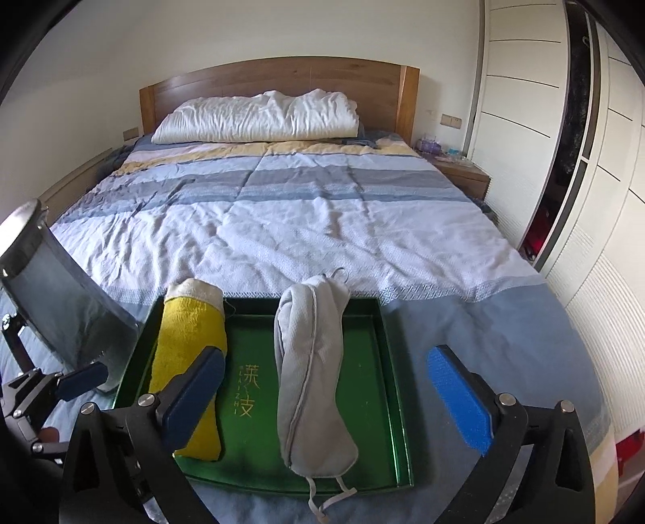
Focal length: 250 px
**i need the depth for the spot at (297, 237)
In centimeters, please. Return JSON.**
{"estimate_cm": 46.5}

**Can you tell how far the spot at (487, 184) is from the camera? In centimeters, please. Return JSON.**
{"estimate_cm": 130.0}

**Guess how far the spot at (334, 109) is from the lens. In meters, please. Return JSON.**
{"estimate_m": 0.946}

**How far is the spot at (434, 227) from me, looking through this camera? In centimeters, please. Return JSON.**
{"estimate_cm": 53.0}

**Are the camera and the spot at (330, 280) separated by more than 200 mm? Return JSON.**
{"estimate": true}

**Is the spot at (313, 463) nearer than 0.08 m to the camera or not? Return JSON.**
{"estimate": false}

